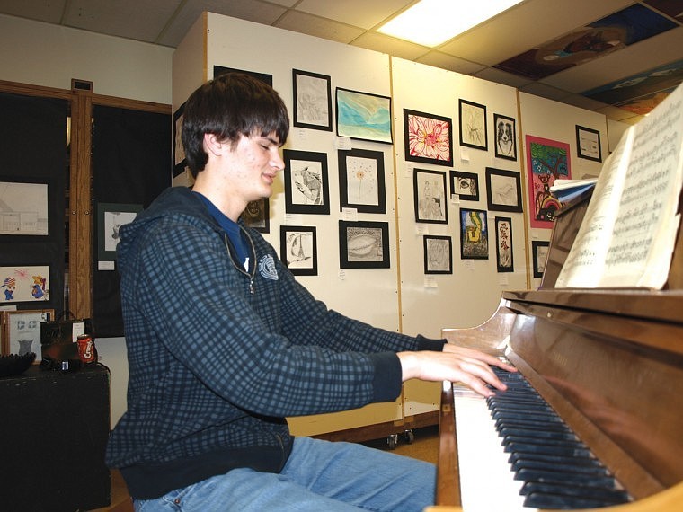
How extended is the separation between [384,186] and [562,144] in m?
2.42

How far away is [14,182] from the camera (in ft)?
11.7

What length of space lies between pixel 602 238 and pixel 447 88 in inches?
134

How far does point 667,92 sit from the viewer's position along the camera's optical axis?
5918 millimetres

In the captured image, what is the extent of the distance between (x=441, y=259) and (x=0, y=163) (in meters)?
3.23

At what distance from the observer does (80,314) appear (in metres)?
3.75

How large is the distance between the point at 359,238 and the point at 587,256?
2497 millimetres

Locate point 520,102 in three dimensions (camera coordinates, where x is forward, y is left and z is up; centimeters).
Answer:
(488, -167, 143)

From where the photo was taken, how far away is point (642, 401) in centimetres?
75

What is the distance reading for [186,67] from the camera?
11.7 feet

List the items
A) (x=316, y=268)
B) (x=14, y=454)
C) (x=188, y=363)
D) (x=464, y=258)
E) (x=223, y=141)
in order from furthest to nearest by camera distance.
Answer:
(x=464, y=258)
(x=316, y=268)
(x=14, y=454)
(x=223, y=141)
(x=188, y=363)

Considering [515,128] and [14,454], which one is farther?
[515,128]

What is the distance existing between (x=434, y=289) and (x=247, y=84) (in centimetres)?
294

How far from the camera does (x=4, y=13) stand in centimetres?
369

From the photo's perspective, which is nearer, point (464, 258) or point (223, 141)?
point (223, 141)

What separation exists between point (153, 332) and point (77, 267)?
3000 millimetres

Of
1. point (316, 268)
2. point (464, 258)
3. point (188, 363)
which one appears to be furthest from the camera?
point (464, 258)

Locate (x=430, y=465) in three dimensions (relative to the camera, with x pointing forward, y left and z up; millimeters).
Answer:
(1330, -226, -535)

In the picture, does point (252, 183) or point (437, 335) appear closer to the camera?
point (252, 183)

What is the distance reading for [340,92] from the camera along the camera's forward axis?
366cm

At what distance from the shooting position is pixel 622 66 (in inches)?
205

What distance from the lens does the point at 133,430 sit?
111cm

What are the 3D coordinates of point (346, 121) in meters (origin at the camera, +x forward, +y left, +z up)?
(3.68, -0.03, 0.95)
